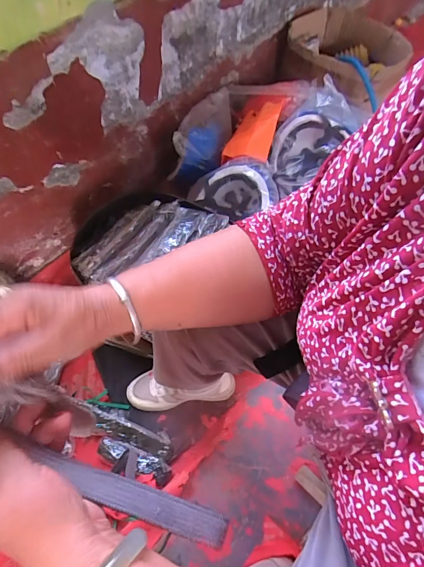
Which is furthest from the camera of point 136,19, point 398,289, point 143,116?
point 143,116

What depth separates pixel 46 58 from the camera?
0.753 metres

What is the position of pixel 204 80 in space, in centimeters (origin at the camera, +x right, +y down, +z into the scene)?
(-2.7, -59.9, 111.0)

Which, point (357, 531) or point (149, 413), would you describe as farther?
point (149, 413)

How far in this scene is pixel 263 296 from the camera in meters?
0.356

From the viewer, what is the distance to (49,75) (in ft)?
2.528

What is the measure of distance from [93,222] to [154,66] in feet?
1.418

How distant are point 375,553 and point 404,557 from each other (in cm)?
2.3

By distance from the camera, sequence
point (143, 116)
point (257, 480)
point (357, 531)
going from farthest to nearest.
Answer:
point (143, 116) → point (257, 480) → point (357, 531)

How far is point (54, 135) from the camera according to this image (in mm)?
839

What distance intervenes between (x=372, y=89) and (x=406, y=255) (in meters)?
1.073

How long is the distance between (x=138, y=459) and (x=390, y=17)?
2131 mm

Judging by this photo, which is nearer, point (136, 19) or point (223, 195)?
point (136, 19)

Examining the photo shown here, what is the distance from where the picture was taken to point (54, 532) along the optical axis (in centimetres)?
19.9

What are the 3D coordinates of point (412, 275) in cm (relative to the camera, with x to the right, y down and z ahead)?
(11.9, -0.3, 21.4)

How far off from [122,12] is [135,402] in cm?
86.8

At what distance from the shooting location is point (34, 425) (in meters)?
0.264

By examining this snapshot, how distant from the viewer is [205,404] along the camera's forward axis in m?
0.803

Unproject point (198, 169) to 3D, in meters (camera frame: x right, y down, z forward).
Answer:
(-0.044, -0.338, 1.100)

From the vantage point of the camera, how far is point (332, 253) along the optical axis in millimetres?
300

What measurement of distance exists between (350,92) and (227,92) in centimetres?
36.2

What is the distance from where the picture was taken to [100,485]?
24.5cm

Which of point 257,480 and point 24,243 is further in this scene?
point 24,243
